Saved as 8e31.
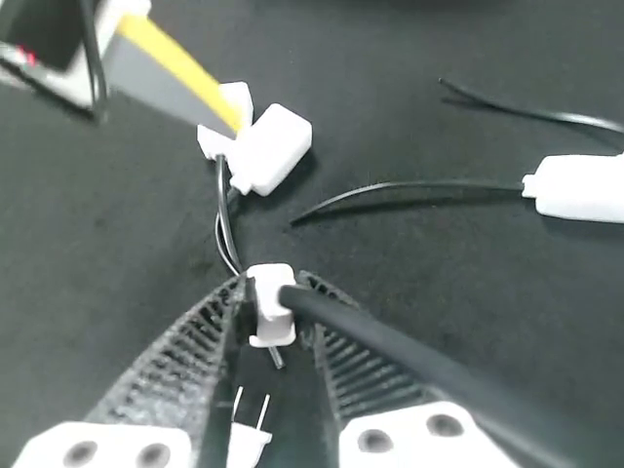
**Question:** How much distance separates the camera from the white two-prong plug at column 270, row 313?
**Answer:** Approx. 12.4 centimetres

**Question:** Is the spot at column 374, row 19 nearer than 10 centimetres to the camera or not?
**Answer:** No

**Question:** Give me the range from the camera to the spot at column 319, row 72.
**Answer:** Approx. 31.0 centimetres

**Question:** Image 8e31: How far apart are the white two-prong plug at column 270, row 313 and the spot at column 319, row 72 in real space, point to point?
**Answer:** Approx. 22.9 centimetres

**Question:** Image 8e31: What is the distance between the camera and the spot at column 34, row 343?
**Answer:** Approx. 22.7 centimetres

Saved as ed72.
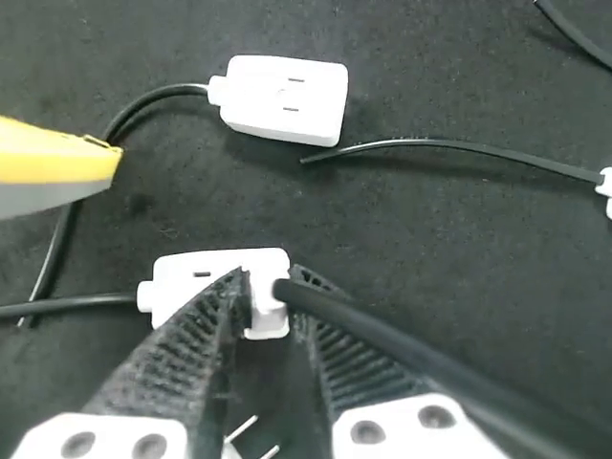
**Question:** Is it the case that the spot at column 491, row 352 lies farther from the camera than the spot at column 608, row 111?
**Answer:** No

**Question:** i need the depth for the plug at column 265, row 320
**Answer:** Approx. 12.8 centimetres

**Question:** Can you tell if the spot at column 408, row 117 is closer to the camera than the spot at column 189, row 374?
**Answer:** No

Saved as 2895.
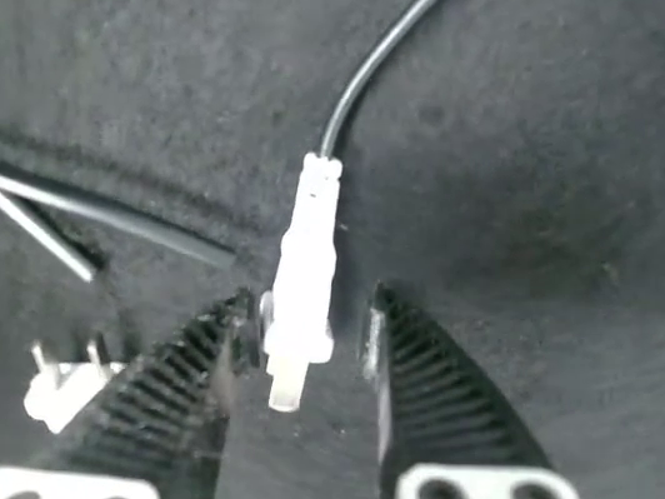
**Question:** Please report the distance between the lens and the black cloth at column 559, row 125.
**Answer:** Approx. 11.2 centimetres

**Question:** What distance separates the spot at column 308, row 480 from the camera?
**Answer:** Approx. 16.4 centimetres

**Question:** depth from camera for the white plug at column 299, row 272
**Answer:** Approx. 11.7 centimetres

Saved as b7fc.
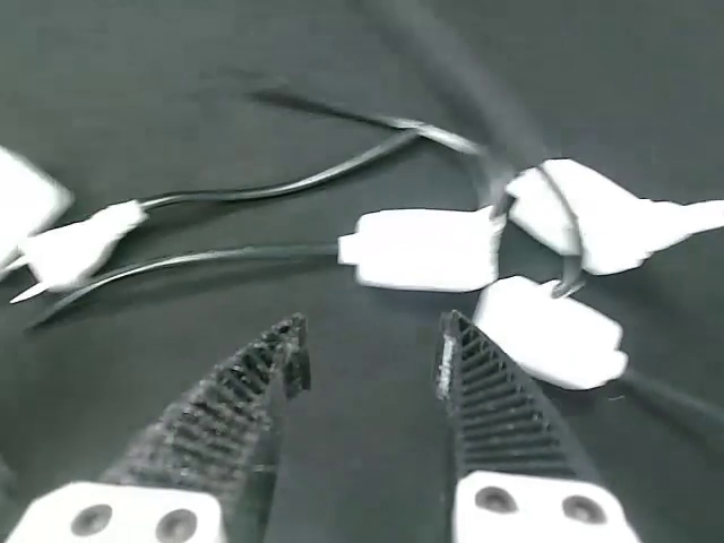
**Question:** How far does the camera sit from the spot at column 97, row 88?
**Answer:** Approx. 21.6 centimetres

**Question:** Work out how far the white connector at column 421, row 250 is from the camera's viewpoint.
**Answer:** Approx. 19.4 centimetres

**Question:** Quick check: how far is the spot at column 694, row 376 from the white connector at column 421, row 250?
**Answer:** Approx. 12.9 centimetres

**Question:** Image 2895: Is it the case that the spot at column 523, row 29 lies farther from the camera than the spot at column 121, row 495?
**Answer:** Yes

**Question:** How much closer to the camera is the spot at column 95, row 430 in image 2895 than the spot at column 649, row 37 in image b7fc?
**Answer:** 15.6 centimetres

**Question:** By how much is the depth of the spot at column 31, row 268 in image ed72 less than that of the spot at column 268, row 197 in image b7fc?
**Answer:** 4.4 centimetres

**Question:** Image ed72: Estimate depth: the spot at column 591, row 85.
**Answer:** Approx. 20.3 centimetres

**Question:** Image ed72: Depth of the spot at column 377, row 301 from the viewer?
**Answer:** Approx. 17.2 centimetres

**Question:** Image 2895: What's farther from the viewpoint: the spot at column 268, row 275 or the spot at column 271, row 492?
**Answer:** The spot at column 271, row 492

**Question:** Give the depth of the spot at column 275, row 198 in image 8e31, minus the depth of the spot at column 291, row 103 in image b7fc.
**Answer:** 3.6 centimetres

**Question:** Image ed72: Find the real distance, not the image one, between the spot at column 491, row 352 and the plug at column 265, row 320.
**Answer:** Approx. 9.6 centimetres

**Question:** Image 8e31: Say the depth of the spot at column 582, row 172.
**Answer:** Approx. 22.3 centimetres

